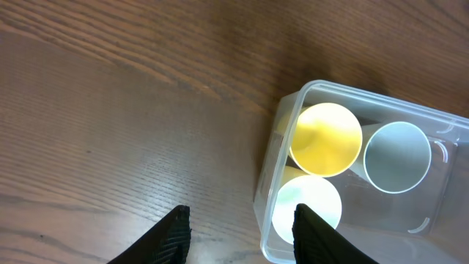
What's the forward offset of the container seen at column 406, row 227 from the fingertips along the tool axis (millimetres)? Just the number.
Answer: 195
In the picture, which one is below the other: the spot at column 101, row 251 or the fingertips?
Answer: The spot at column 101, row 251
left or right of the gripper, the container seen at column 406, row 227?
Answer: right
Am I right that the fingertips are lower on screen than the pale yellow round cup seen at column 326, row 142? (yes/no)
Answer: Yes
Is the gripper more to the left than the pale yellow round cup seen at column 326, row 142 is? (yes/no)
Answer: Yes
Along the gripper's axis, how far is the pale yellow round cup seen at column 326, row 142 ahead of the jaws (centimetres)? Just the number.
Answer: 18.6
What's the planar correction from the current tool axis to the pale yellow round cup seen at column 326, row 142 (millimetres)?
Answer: right by 110 and down by 67
